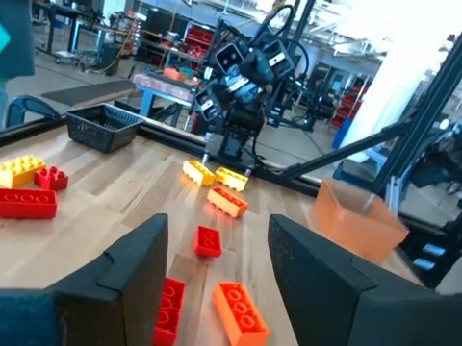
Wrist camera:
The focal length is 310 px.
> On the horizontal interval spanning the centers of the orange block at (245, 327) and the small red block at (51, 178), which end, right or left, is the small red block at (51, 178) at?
Left.
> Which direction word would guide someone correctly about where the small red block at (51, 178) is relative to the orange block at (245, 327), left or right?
Left.
